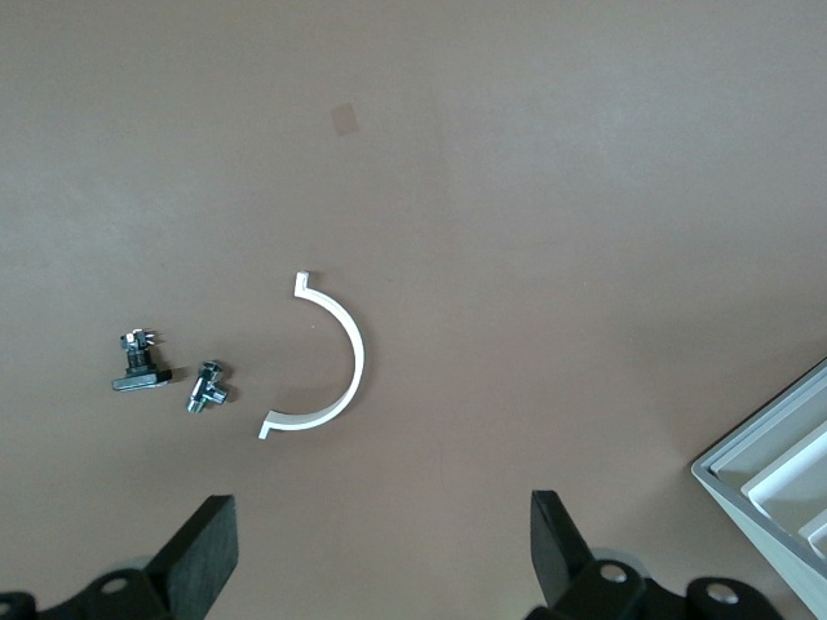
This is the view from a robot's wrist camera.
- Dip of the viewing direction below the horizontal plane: 81 degrees
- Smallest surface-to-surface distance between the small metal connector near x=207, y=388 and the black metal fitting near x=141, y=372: 29 millimeters
